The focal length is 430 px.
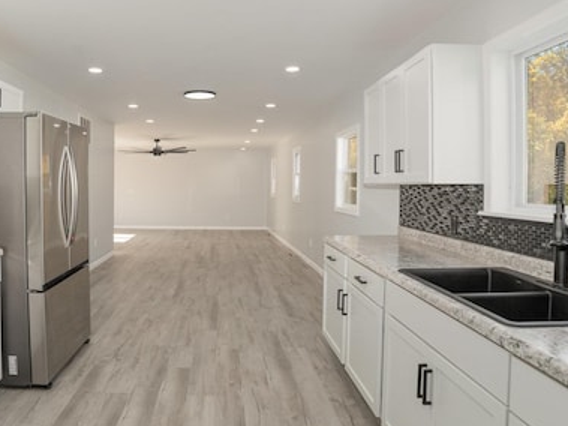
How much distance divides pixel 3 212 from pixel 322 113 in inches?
200

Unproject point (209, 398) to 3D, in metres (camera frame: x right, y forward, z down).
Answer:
(-0.50, 2.81, 1.17)

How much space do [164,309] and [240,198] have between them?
332 inches

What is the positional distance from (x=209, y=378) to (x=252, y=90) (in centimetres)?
332

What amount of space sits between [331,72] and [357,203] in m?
1.56

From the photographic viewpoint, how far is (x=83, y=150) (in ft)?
10.7

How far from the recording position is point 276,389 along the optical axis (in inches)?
118

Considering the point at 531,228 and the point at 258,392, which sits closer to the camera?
the point at 531,228

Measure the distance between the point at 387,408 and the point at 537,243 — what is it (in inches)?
43.1

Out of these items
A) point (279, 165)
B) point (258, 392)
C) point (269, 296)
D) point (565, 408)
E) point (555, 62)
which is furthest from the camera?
point (279, 165)

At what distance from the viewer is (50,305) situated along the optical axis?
2.71 m

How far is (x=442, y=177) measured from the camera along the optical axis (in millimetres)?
2647

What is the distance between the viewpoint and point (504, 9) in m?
2.48

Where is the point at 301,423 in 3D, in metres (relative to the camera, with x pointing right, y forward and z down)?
(0.07, 2.63, 1.19)

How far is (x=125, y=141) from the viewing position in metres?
10.4

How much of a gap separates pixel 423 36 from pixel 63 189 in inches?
115

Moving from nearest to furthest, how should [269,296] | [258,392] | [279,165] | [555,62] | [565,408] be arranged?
1. [565,408]
2. [555,62]
3. [258,392]
4. [269,296]
5. [279,165]

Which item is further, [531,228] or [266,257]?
[266,257]

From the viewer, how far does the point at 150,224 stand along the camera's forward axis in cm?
1256

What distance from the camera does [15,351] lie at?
8.61ft

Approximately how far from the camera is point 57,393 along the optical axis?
268 cm

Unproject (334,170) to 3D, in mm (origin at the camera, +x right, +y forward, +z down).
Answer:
(675, 6233, -630)

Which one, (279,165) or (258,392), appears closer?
(258,392)
